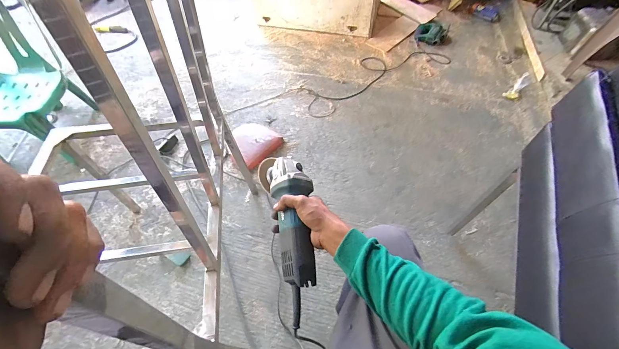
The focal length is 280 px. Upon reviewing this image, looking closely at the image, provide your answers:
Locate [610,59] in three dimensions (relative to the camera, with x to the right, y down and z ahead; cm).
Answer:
(183.2, -70.3, 169.8)

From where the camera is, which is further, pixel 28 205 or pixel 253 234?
pixel 253 234

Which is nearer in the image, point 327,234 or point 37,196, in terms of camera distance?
point 37,196

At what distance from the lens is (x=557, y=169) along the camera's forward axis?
49.7cm

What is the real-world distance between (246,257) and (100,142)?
1042 mm

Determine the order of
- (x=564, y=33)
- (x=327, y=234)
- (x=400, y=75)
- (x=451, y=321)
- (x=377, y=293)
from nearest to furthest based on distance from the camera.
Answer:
(x=451, y=321), (x=377, y=293), (x=327, y=234), (x=400, y=75), (x=564, y=33)

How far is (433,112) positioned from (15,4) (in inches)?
79.55

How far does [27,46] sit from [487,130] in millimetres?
2294

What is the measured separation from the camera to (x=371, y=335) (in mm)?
419

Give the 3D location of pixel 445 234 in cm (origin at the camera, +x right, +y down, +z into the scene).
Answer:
(55.3, 24.5, 113.4)

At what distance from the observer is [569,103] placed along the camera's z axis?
53.0 cm

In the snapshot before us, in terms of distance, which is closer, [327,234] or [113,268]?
[327,234]

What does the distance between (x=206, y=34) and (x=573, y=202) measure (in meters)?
2.323

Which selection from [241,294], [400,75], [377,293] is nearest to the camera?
[377,293]

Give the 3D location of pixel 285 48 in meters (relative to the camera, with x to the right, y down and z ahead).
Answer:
(-0.166, -0.884, 1.961)

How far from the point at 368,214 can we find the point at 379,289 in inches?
30.02

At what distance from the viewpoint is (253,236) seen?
3.656 feet

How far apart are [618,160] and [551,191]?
11.6cm

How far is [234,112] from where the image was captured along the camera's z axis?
1.586 m

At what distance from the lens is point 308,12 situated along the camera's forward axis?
2.012 m

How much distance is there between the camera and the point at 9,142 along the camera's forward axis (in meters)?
1.471

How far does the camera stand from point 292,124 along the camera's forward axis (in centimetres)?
148.0

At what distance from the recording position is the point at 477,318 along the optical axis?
1.112ft
